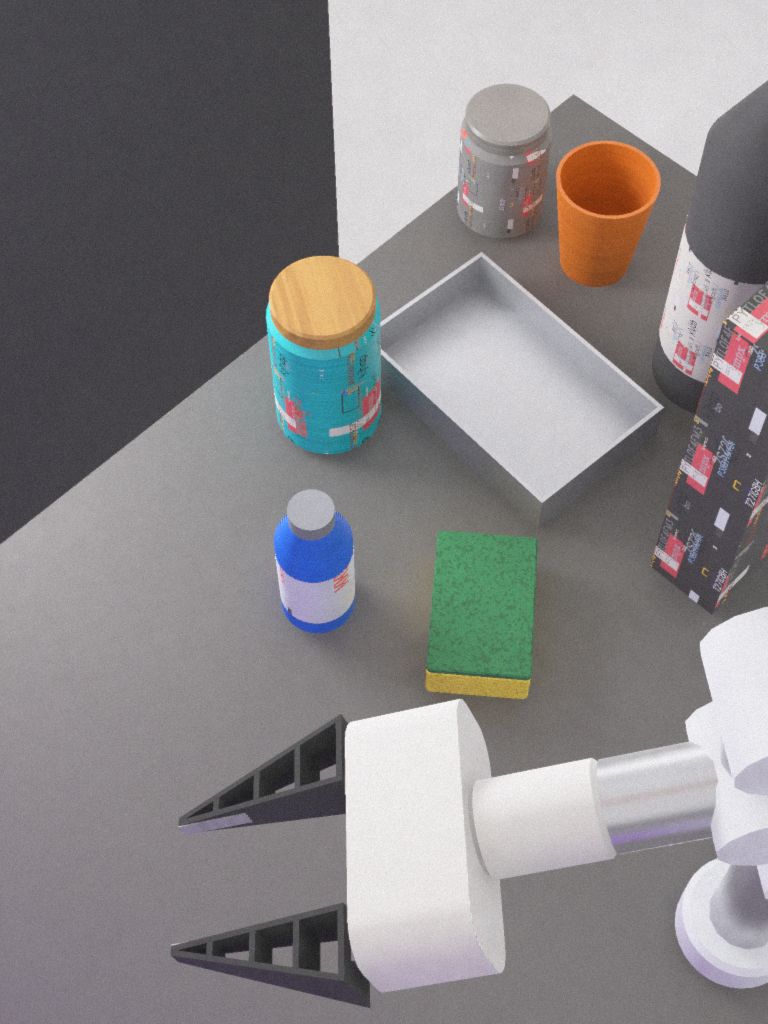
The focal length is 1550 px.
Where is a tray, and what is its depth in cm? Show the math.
Pixel: (513, 388)
Edges: (418, 297), (606, 473)
Size in the image = sqrt((606 - 418)**2 + (473 - 297)**2) = 258 px
Physical size ~ 19.8 cm
Distance = focal length * physical size / size in the image = 1550 * 19.8 / 258 = 119.0 cm
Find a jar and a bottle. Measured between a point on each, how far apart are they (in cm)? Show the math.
Jar: at (325, 354), depth ~ 103.2 cm
Bottle: at (315, 563), depth ~ 98.7 cm
Gap in the image plane ~ 13.8 cm
Depth gap = 103.2 - 98.7 = 4.5 cm
Total distance = sqrt(gap in the image plane**2 + depth gap**2) = sqrt(13.8**2 + 4.5**2) = 14.5 cm
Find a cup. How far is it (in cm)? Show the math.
Pixel: (607, 192)
Edges: (608, 141), (608, 284)
Size in the image = 284 - 141 = 143 px
Physical size ~ 11.0 cm
Distance = focal length * physical size / size in the image = 1550 * 11.0 / 143 = 119.2 cm
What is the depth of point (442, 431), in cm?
113.8
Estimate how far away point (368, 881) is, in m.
0.689
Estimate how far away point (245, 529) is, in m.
1.107
